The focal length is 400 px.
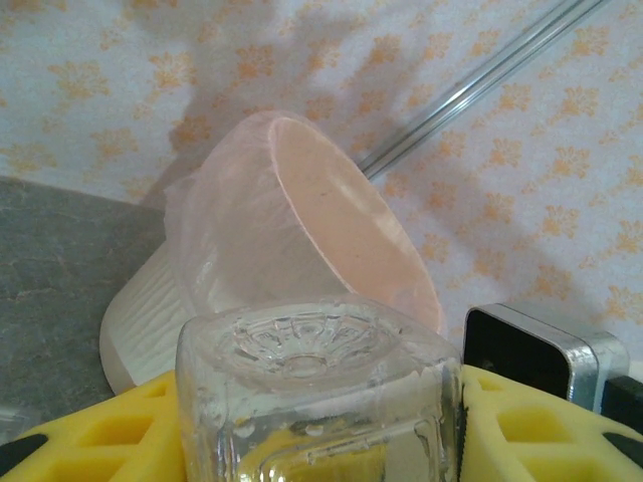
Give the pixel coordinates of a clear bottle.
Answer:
[315,387]

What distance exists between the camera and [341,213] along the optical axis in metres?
0.492

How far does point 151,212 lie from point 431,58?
49.2 centimetres

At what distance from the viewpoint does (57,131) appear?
44.2cm

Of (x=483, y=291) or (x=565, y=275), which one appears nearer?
(x=565, y=275)

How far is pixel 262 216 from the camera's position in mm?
284

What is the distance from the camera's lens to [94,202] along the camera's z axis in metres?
0.540

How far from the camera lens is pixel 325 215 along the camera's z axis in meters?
0.489

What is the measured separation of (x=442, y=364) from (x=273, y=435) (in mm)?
36

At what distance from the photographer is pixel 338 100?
23.39 inches

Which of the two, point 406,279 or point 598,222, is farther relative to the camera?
point 598,222

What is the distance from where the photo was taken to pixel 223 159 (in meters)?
0.336

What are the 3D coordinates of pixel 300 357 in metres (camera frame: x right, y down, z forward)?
(-0.003, 0.025, 0.086)

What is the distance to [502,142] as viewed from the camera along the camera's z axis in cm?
65.4

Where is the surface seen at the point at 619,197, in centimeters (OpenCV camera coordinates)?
(43.2, -6.4, 55.9)

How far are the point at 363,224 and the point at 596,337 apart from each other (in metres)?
0.390

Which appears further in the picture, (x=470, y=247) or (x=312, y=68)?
(x=470, y=247)

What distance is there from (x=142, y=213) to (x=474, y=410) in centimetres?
60.9

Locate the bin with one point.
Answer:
(301,221)
